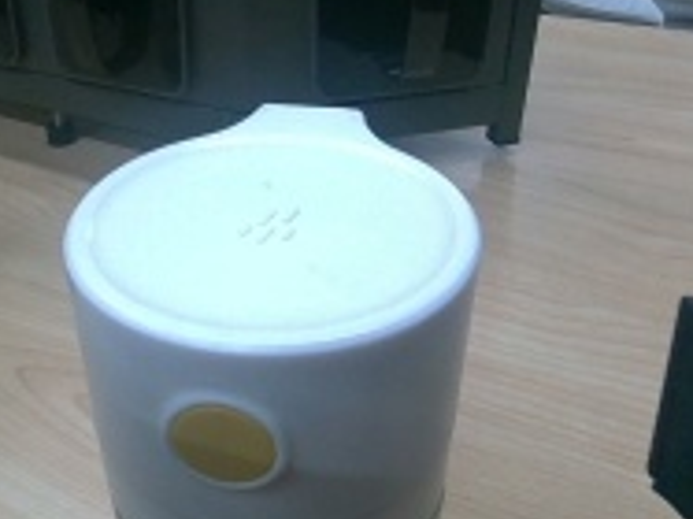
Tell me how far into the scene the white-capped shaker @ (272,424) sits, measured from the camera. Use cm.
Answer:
approximately 10.1 cm
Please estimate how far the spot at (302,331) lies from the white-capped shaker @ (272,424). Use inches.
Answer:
approximately 0.5 in
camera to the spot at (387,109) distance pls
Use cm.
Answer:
approximately 38.6 cm
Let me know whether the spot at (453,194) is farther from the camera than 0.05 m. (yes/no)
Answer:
yes
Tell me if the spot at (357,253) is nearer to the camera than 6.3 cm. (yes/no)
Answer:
no
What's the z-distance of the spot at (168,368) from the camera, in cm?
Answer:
approximately 9.9 cm
